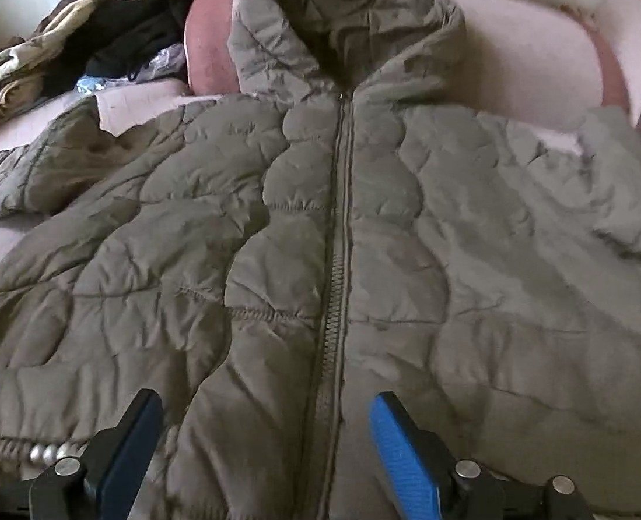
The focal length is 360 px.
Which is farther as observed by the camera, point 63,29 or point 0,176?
point 63,29

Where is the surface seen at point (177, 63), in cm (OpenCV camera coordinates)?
(-24.0, -36.4, 54.0)

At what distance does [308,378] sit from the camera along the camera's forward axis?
0.150 meters

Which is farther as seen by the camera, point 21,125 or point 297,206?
point 21,125

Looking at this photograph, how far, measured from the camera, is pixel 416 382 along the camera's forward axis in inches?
5.77

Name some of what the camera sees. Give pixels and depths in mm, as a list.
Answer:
- large olive-grey quilted hooded coat (330, 260): 207 mm

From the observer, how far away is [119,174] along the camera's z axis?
274 millimetres

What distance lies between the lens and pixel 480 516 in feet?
0.176

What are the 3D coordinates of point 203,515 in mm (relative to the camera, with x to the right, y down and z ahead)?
(-38, 88, 96)

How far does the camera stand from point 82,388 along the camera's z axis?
13.0cm

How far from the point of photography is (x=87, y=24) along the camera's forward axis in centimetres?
51.6

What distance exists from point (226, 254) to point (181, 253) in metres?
0.027

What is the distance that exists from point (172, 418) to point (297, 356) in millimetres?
61

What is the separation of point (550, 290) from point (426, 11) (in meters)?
0.395

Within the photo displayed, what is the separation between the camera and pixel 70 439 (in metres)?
0.112

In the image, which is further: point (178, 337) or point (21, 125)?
point (21, 125)

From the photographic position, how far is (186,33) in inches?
20.06

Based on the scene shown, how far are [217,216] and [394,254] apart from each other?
11.4 centimetres
